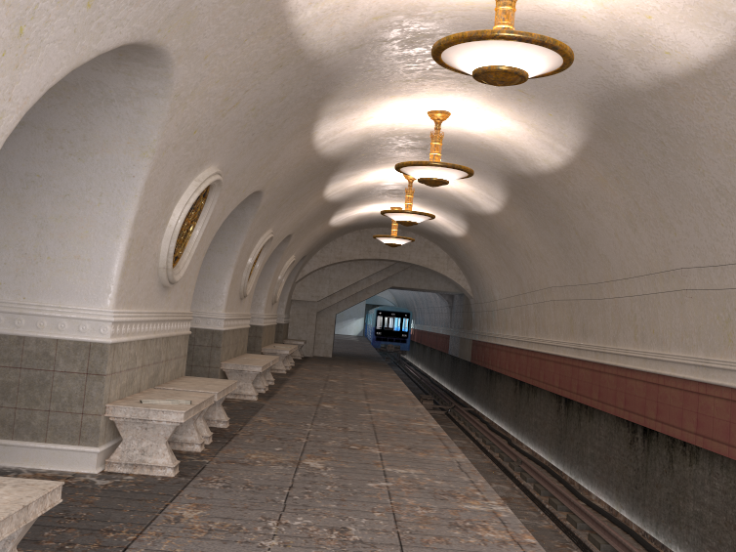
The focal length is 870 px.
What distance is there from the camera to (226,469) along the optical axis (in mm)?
7162

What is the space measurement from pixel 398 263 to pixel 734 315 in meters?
18.7

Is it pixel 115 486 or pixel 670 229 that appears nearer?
pixel 115 486

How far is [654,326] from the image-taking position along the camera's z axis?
10650 millimetres

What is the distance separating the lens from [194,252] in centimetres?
880

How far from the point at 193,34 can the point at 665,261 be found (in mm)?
6511

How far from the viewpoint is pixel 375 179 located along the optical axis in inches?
635

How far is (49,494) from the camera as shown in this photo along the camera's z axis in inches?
144

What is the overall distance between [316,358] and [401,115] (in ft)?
52.5

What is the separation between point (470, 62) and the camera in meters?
5.98

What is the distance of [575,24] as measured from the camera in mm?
7193

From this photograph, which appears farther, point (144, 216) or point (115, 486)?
point (144, 216)

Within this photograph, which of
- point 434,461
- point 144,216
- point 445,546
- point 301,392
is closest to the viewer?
point 445,546

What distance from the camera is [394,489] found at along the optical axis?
6.91 m

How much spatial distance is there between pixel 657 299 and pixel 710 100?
3.90 meters

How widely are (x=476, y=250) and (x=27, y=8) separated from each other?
17.8 m

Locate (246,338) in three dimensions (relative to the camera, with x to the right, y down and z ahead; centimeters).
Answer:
(-219, 112, 1567)

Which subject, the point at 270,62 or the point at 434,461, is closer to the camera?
the point at 270,62

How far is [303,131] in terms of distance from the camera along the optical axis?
395 inches

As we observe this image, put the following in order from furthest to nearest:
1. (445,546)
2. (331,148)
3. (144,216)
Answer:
(331,148)
(144,216)
(445,546)

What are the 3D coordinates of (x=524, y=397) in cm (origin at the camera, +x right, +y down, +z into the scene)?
(333, 257, 1850)

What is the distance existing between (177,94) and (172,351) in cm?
373

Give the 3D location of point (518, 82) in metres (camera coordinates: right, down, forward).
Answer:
(1.08, -1.39, 6.16)
